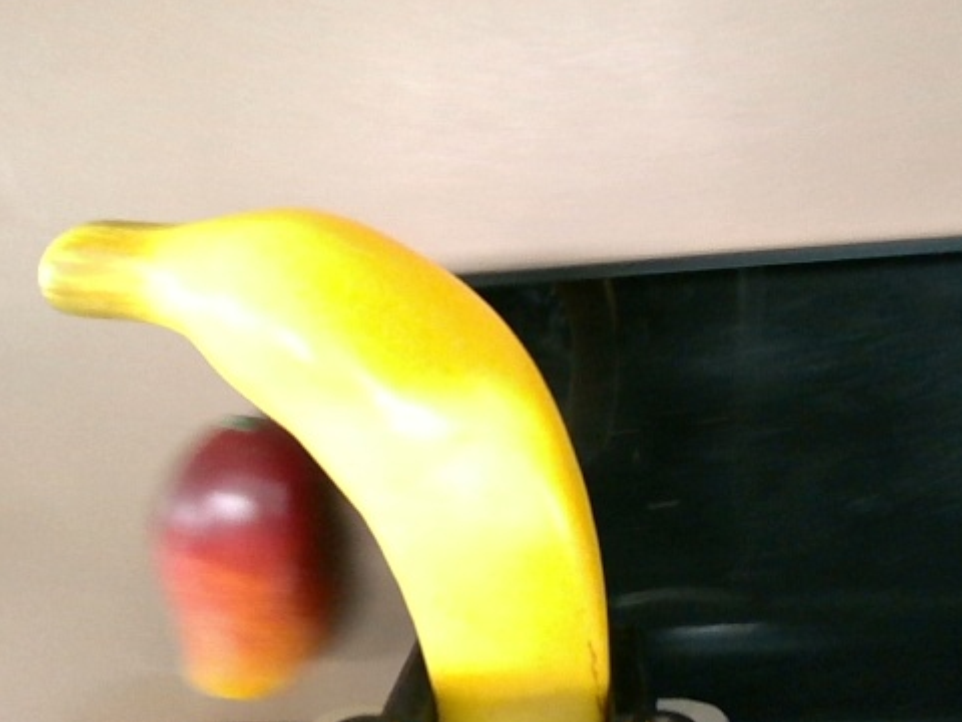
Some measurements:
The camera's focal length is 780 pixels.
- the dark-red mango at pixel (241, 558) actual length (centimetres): 10.4
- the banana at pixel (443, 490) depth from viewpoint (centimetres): 11.0
